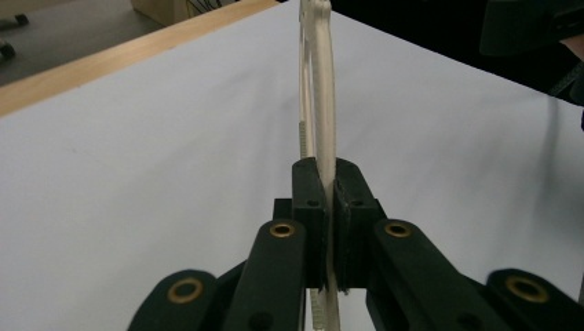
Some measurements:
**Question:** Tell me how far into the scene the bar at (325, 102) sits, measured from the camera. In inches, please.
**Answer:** About 3.5in.

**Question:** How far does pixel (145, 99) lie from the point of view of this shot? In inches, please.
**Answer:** About 13.3in.

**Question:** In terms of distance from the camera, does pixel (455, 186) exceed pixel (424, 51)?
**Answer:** No.

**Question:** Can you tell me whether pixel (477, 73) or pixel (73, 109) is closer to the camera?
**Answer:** Pixel (73, 109).

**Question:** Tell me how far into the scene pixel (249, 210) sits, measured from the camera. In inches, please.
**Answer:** About 10.0in.

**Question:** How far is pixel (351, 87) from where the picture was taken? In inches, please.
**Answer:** About 14.8in.

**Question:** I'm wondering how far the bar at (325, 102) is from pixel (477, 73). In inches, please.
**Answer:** About 16.6in.

